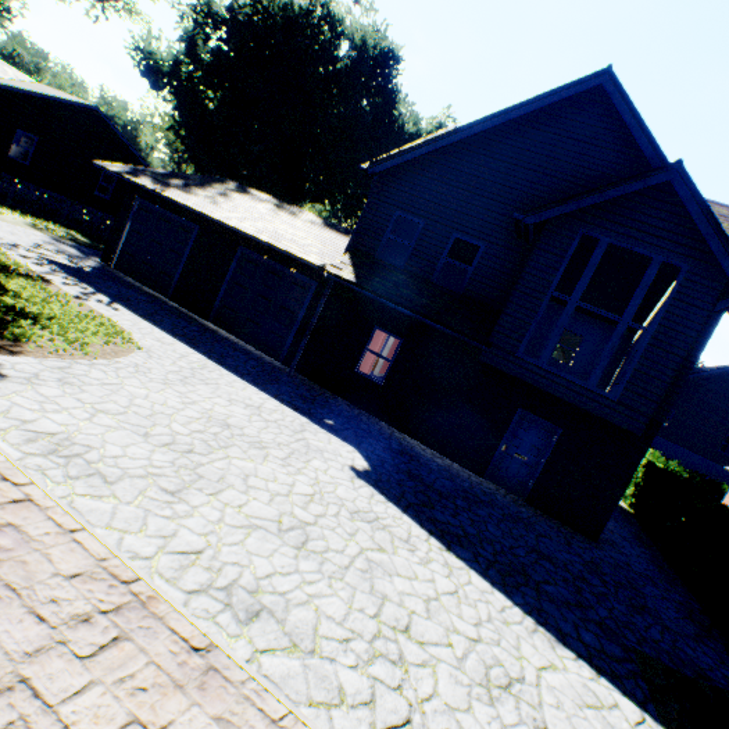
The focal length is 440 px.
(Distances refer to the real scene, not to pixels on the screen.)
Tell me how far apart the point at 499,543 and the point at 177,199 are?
14.6 m

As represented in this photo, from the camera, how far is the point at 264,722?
327 cm

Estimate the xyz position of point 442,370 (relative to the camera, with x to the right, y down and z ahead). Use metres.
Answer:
(2.31, 0.15, 13.12)

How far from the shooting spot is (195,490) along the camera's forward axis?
18.7ft

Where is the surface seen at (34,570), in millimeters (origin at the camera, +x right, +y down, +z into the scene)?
(-2625, 1631, 3614)

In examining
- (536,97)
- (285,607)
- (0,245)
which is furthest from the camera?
(0,245)

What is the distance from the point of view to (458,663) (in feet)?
15.8

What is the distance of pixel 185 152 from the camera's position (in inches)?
1725

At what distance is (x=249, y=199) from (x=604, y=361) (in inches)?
613

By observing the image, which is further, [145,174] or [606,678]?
[145,174]

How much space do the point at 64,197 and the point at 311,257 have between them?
73.4 ft

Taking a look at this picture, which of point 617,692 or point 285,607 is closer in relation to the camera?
point 285,607

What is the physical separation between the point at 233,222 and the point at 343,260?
13.5 feet

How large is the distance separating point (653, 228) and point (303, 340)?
9586 millimetres

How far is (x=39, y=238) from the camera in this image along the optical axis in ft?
56.3

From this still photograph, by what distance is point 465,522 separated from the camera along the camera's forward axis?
28.9 ft

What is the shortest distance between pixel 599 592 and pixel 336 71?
42911mm

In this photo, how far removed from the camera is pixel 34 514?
13.7 feet

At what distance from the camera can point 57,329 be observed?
8.76 m

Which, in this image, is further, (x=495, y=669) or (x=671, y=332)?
(x=671, y=332)

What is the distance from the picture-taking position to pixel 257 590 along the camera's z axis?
4.52 meters

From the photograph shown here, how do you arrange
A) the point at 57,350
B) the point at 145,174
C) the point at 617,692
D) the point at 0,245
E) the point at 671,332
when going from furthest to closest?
the point at 145,174
the point at 0,245
the point at 671,332
the point at 57,350
the point at 617,692

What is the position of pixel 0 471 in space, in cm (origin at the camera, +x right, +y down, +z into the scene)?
(-361, 106, 451)
